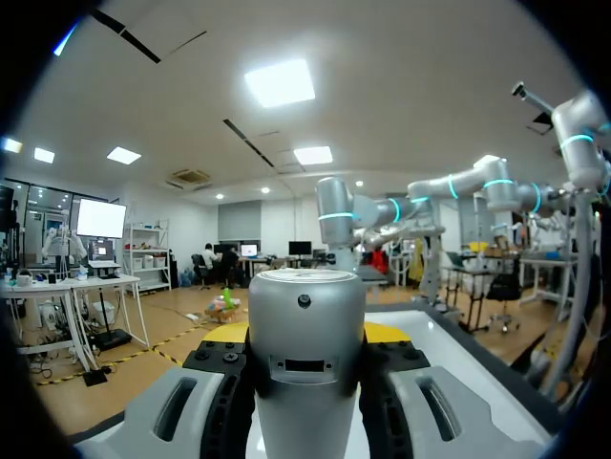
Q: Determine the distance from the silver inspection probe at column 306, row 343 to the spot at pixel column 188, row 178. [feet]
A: 15.6
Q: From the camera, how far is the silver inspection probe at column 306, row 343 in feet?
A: 0.2
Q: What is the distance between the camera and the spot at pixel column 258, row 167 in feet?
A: 12.3
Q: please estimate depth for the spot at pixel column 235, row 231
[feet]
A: 17.7
